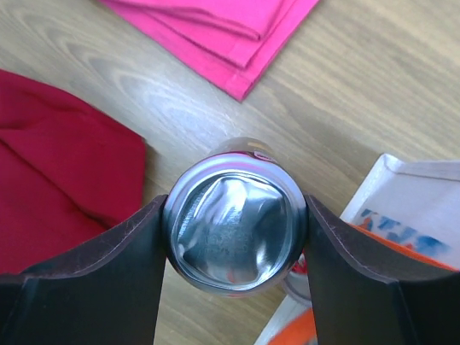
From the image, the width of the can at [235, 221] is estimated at 2.1 inches.
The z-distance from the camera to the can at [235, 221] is 4.7 inches.
